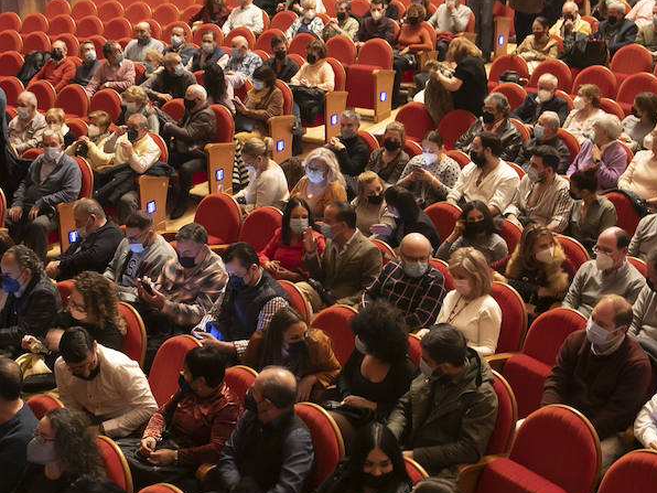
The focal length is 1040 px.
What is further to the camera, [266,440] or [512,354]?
[512,354]

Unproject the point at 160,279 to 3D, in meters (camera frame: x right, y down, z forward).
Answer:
(-0.96, 0.19, 5.91)

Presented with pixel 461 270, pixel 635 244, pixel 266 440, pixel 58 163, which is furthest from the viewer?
pixel 58 163

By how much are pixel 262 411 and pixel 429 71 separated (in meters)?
6.63

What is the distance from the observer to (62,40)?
1164cm

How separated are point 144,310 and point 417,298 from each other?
5.39ft

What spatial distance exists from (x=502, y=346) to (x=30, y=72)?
7417 mm

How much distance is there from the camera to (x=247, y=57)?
10.3 metres

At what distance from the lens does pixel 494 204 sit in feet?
22.4

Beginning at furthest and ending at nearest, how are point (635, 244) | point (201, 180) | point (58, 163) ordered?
point (201, 180) → point (58, 163) → point (635, 244)

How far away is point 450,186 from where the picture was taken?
718cm

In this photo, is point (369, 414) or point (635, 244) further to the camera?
point (635, 244)

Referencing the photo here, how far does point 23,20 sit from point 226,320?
32.8 feet

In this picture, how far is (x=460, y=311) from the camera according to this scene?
203 inches

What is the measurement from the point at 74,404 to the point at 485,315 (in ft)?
6.66

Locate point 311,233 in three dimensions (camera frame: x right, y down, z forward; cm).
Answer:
(-10, -8, 626)

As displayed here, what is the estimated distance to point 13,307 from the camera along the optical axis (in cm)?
569

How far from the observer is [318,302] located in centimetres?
581

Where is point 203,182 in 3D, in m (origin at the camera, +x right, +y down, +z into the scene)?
(-1.12, -0.57, 9.26)

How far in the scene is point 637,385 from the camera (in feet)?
14.9

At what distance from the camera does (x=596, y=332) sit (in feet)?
14.9

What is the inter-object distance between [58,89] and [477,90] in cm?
429
